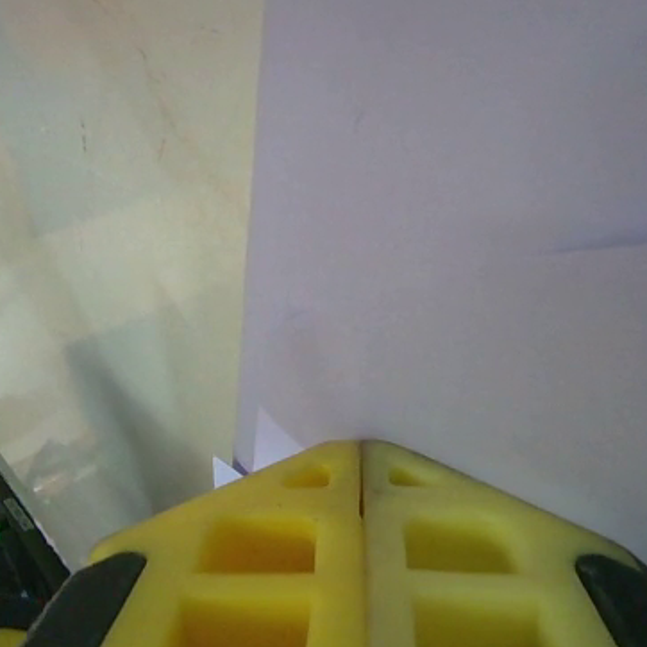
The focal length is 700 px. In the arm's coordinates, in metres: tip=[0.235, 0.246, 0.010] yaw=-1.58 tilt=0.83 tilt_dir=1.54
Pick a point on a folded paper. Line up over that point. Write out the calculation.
Folded paper: at (588, 190)
Going straight down, the gripper lands at: (375, 467)
Error right in the image: about 0.026 m
Error up in the image: about 0.048 m
Image right, in the arm's axes = (cos(yaw), sin(yaw)) = (cos(-1.58), sin(-1.58)) = (-0.009, -1.000)
Image up, in the arm's axes = (-sin(yaw), cos(yaw)) = (1.000, -0.009)
Move = error right * image right + error up * image up = 0.026 * (-0.009, -1.000) + 0.048 * (1.000, -0.009) = (0.048, -0.026) m
Goal = tip + move = (0.235, 0.246) + (0.048, -0.026) = (0.283, 0.220) m
Distance to move = sqrt(0.048^2 + (-0.026)^2) = 0.055 m
Lined up to begin with (within 0.02 m)? 0.055 >= 0.02, so no
